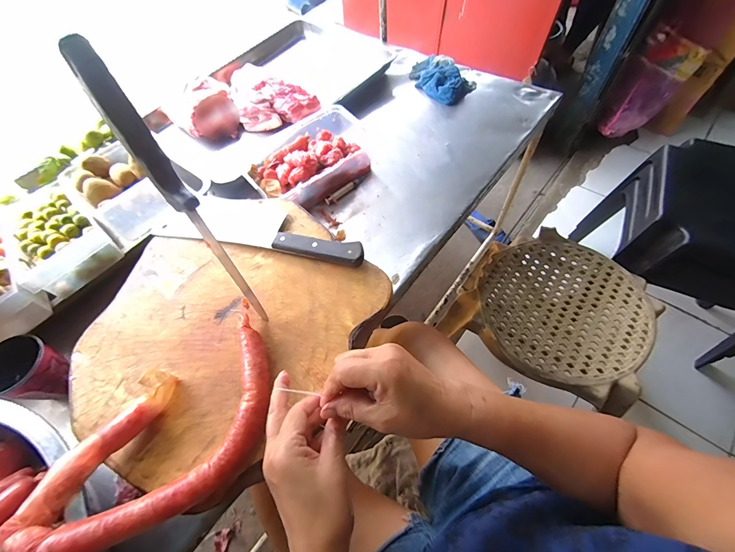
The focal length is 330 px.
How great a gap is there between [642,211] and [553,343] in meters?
0.47

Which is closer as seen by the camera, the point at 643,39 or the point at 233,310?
the point at 233,310

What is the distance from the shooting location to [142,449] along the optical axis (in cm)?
37.2

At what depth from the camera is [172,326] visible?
45.4 centimetres

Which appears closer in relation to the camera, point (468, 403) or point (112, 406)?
point (468, 403)

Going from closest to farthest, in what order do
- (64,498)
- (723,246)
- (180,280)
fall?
(64,498)
(180,280)
(723,246)

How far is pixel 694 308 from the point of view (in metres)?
1.18

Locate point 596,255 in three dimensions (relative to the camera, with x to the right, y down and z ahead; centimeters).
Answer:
(58.6, -5.2, 84.5)

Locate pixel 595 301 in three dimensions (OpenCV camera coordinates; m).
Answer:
(0.548, 0.061, 0.792)

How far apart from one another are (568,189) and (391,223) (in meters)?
1.28

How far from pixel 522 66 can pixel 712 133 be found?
1.25 meters

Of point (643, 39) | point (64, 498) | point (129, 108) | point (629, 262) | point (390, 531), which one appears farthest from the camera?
point (643, 39)

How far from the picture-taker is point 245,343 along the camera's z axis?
15.79 inches

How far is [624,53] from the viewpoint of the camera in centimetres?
122.6

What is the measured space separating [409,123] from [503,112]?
0.22 m

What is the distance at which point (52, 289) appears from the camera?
1.691 ft

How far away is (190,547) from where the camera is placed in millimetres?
416

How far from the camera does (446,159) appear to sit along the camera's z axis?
718 mm

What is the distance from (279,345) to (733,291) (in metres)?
1.03

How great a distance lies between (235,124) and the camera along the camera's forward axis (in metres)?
0.80

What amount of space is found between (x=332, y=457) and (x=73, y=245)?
569 millimetres

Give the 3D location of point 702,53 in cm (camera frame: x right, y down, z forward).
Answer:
(140.6, -93.4, 138.3)
